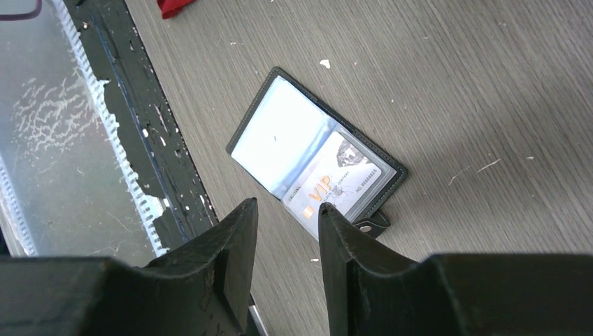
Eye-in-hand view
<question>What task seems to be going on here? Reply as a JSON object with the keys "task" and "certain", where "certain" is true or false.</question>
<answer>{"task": "reaching toward an open card holder on a table", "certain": false}</answer>
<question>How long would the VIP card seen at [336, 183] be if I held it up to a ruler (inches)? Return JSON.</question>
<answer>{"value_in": 3.3}</answer>
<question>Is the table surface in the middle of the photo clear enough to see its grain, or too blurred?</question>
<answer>Clear enough to see</answer>
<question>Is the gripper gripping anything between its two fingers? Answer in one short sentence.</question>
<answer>No, its fingers are apart with nothing gripped between them.</answer>
